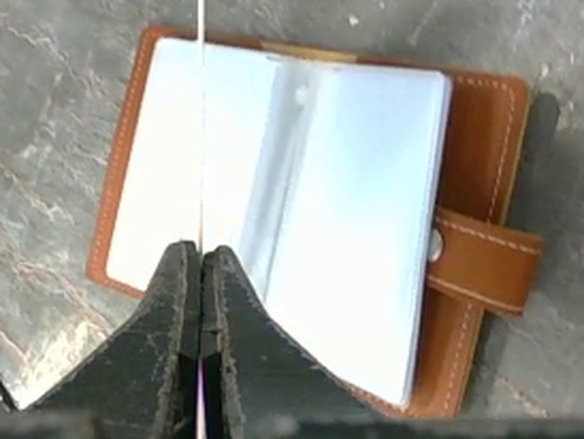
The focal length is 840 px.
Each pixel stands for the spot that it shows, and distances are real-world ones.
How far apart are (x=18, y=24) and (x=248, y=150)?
0.15 meters

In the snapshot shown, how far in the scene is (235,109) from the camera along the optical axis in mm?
289

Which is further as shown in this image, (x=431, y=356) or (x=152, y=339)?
(x=431, y=356)

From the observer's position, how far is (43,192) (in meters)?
0.35

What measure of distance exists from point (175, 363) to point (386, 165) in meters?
0.16

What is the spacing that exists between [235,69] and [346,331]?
3.92 inches

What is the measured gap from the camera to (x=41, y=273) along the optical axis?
1.162 ft

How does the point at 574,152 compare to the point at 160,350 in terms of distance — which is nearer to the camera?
the point at 160,350

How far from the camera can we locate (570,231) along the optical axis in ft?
0.79

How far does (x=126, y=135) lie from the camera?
0.32 m

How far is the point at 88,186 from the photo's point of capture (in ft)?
1.12

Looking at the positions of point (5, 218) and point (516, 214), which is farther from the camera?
point (5, 218)

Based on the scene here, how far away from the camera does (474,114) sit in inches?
9.36

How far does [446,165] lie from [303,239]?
5.4 cm

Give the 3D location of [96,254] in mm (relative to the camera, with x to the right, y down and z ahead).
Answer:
(-78, 14, 327)

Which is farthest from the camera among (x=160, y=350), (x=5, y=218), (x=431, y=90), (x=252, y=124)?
(x=5, y=218)

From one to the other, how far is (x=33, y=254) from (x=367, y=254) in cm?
17.4

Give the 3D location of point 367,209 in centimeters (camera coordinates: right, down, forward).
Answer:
(2.2, -0.3, 24.8)

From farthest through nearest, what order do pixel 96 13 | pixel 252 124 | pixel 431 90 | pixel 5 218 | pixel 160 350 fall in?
1. pixel 5 218
2. pixel 96 13
3. pixel 252 124
4. pixel 431 90
5. pixel 160 350

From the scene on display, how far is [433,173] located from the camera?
0.23 m

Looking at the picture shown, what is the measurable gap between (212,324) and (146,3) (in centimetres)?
24.8

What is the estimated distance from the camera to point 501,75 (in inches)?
9.23

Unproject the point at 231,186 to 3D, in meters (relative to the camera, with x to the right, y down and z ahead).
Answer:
(-0.021, -0.012, 0.289)
